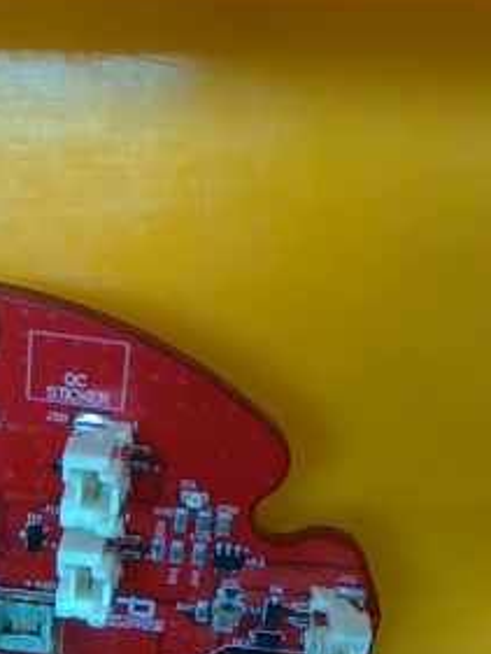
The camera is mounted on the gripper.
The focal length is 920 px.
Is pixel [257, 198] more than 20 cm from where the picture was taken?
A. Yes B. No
B.
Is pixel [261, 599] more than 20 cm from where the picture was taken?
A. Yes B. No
B.
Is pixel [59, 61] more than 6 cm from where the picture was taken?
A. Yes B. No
A.
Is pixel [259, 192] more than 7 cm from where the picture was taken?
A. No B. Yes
B.
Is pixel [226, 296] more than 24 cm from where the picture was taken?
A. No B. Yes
A.
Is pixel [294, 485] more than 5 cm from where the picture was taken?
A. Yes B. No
A.
